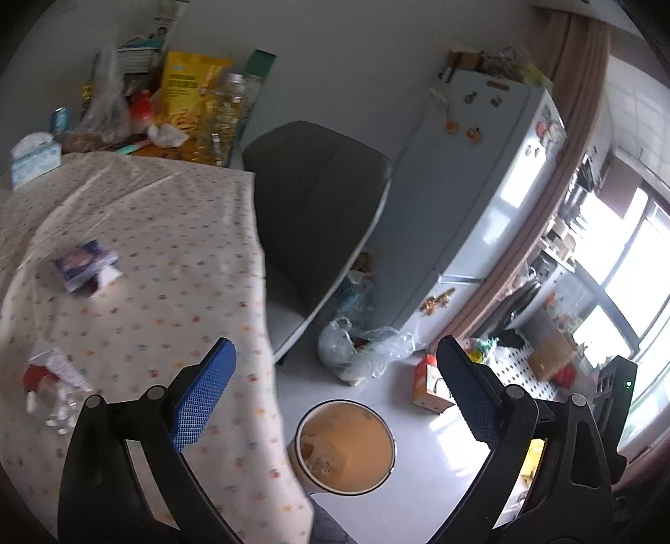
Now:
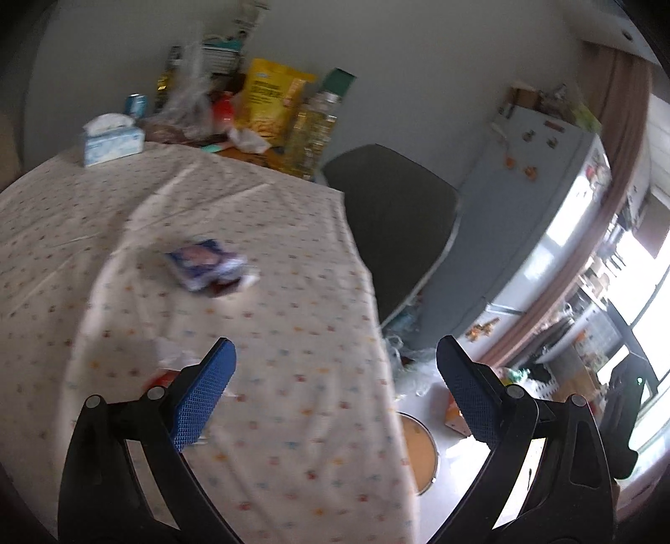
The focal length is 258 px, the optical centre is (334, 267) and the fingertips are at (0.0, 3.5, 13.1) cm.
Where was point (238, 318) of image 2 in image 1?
[105, 315]
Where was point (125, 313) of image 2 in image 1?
[25, 320]
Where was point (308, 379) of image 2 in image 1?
[161, 374]
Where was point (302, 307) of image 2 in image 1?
[170, 298]
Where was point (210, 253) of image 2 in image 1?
[86, 254]
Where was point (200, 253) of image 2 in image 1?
[78, 256]
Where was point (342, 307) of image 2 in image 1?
[216, 294]
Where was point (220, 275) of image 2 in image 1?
[92, 275]
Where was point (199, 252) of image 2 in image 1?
[78, 254]
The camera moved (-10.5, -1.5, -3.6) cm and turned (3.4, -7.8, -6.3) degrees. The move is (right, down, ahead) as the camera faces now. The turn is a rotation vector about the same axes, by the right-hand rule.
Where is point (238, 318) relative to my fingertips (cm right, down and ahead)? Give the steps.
In image 1: (105, 315)
Lens distortion: too large to triangulate
Depth by eye ≈ 23.2 cm
Right of the camera ≈ -9.3 cm
Down from the camera ≈ 4.9 cm
From the fingertips = (right, down, depth) − fingertips = (-9.3, 4.9, 23.2) − (0.0, 3.5, 13.1) = (-9.3, 1.4, 10.1) cm
Between the fingers? no
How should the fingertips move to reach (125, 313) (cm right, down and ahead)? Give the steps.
In image 1: (25, 320)
Lens distortion: too large to triangulate
Depth by eye ≈ 17.1 cm
Right of the camera ≈ -18.6 cm
Down from the camera ≈ 4.1 cm
From the fingertips = (right, down, depth) − fingertips = (-18.6, 4.1, 17.1) − (0.0, 3.5, 13.1) = (-18.6, 0.6, 4.0) cm
Between the fingers? no
